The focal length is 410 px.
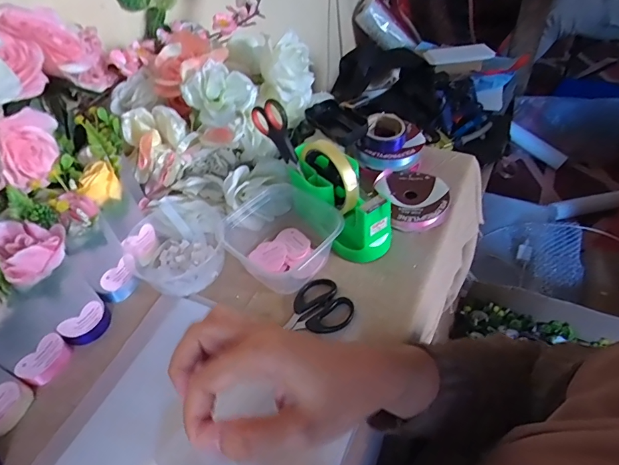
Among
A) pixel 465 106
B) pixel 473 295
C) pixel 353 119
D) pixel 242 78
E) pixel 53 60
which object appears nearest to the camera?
pixel 53 60

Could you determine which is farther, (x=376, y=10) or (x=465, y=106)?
(x=376, y=10)

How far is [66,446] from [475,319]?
2.519 feet

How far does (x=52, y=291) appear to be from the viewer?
39.0cm

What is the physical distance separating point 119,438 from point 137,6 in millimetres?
573

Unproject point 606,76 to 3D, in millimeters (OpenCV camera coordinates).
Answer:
(1195, -628, 1648)

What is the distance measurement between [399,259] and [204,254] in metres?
0.235

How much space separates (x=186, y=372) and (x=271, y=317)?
204 millimetres

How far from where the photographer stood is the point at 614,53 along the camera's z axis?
165.0 centimetres

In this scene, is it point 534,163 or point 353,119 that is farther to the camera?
point 534,163

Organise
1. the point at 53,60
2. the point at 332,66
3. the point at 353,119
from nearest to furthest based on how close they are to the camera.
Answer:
the point at 53,60
the point at 353,119
the point at 332,66

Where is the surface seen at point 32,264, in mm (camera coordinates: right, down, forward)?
(-241, 27, 356)

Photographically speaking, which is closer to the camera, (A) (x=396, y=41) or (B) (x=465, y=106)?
(B) (x=465, y=106)

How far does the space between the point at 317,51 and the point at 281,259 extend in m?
0.944

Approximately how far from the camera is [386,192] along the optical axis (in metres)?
0.535

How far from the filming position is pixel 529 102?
1.402m

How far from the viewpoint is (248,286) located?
18.89 inches

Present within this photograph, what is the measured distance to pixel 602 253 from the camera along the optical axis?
3.434 ft

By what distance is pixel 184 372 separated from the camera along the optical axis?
242 mm

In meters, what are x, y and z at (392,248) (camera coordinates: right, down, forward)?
(0.100, 0.019, 0.495)

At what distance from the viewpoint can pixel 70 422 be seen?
38.2 centimetres

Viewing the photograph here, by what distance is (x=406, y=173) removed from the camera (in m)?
0.556

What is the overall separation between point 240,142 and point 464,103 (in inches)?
27.80
